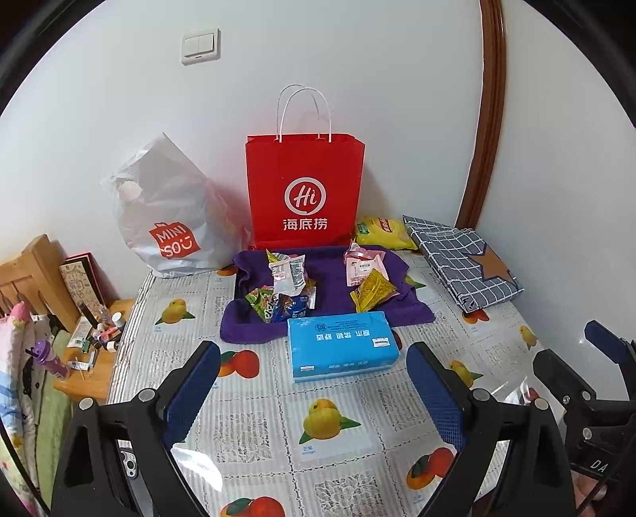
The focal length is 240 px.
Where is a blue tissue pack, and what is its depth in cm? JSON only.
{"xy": [342, 346], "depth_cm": 32.6}
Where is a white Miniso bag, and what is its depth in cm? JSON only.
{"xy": [171, 223], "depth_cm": 39.6}
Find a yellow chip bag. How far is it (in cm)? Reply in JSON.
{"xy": [382, 233], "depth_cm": 59.5}
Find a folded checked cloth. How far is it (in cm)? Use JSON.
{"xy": [461, 261], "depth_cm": 56.4}
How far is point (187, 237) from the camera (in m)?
0.440
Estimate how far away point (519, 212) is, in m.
0.495
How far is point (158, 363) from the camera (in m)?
0.336
